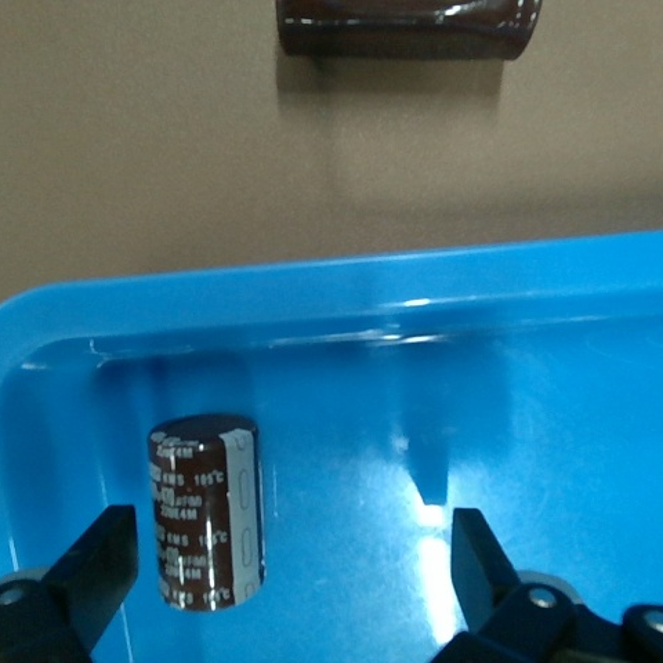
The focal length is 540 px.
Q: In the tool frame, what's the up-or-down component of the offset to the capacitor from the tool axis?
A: Up 2 cm.
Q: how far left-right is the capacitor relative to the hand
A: Left 2 cm.
